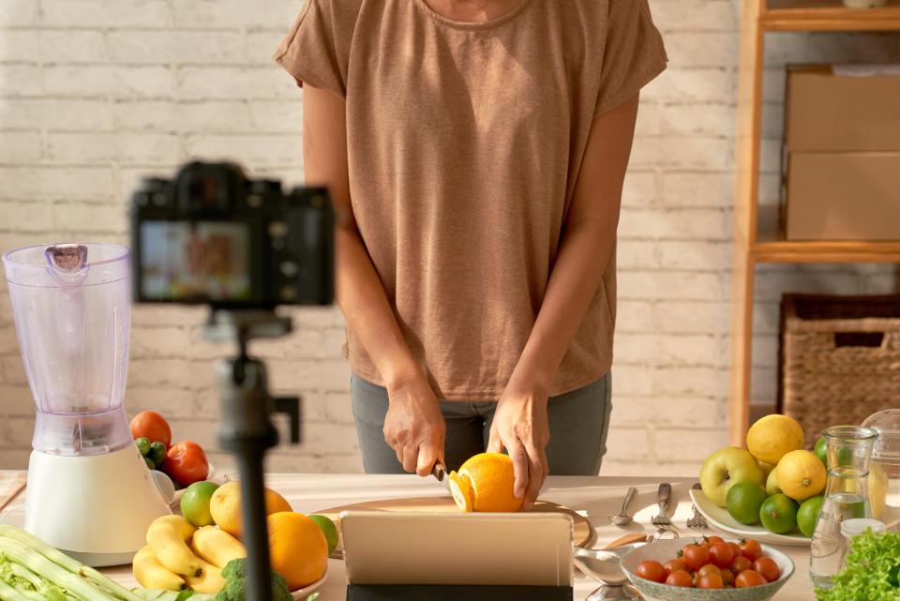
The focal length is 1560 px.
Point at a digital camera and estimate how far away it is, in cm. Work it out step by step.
Position in the image: (230, 241)
Edges: (132, 230), (333, 250)
Span in pixels = sqrt((333 - 132)**2 + (250 - 230)**2) = 202 px
Physical span ~ 14.2 cm
Depth = focal length * physical span / span in pixels = 1560 * 14.2 / 202 = 109.7 cm
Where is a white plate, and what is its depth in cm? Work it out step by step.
Position in the image: (740, 528)
Edges: (691, 500), (808, 544)
Span in pixels = sqrt((808 - 691)**2 + (544 - 500)**2) = 125 px
Physical span ~ 16.6 cm
Depth = focal length * physical span / span in pixels = 1560 * 16.6 / 125 = 207.2 cm
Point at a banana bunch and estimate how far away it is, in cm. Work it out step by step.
Position in the image: (185, 556)
Edges: (132, 561), (246, 552)
Span in pixels = sqrt((246 - 132)**2 + (561 - 552)**2) = 114 px
Physical span ~ 13.5 cm
Depth = focal length * physical span / span in pixels = 1560 * 13.5 / 114 = 184.7 cm
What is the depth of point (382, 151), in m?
2.326
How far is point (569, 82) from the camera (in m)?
2.302
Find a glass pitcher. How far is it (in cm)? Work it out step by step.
Position in the image: (841, 497)
Edges: (820, 587), (856, 426)
Span in pixels = sqrt((856 - 820)**2 + (587 - 426)**2) = 165 px
Physical span ~ 19.4 cm
Depth = focal length * physical span / span in pixels = 1560 * 19.4 / 165 = 183.4 cm
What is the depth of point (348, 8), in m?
2.288
